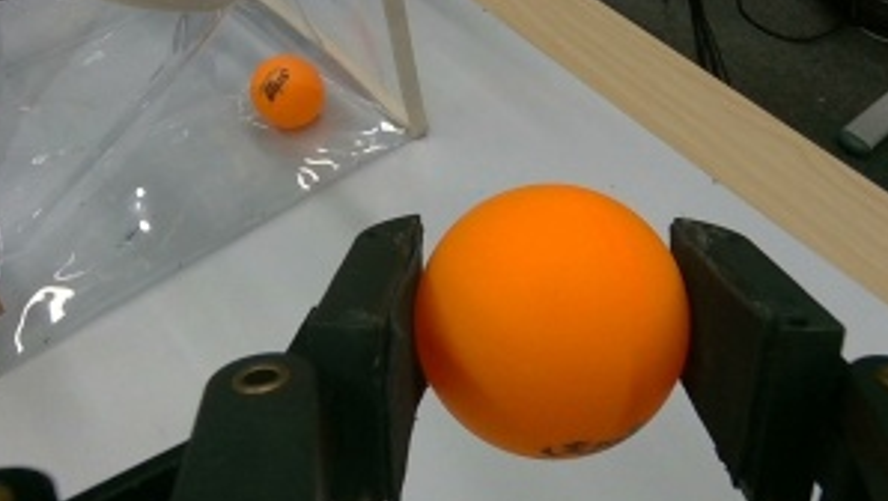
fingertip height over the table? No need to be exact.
I'd estimate 18 cm.
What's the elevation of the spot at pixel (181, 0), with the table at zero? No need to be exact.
Its height is 16 cm.
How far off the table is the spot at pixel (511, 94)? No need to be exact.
Its height is 0 cm.
